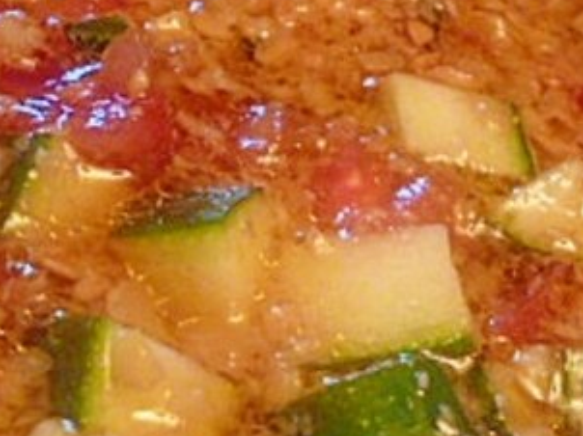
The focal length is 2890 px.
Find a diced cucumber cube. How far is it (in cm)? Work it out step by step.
Position in the image: (377, 296)
Endpoints: (284, 296), (464, 294)
Apparent size = sqrt((464 - 284)**2 + (296 - 294)**2) = 180 px
Actual size ~ 1.2 cm
Depth = focal length * actual size / apparent size = 2890 * 1.2 / 180 = 19.3 cm
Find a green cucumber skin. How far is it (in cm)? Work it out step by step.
Position in the image: (390, 427)
Endpoints: (296, 413), (475, 435)
Apparent size = sqrt((475 - 296)**2 + (435 - 413)**2) = 180 px
Actual size ~ 1.1 cm
Depth = focal length * actual size / apparent size = 2890 * 1.1 / 180 = 17.7 cm
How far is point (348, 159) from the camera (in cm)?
20.2
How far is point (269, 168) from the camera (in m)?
0.20
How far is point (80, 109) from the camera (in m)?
0.20
